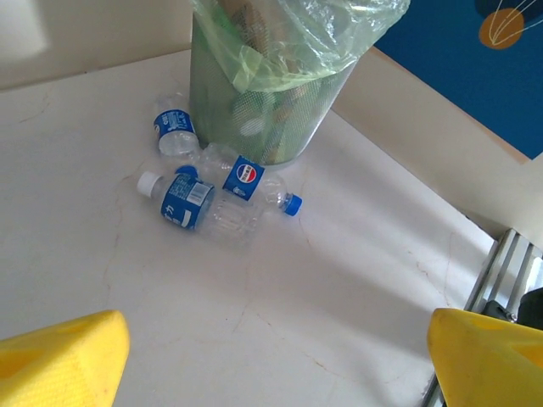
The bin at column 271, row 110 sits 37.9 cm from the gripper's fingertips.
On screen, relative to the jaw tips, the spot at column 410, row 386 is lower.
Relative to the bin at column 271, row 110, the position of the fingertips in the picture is lower.
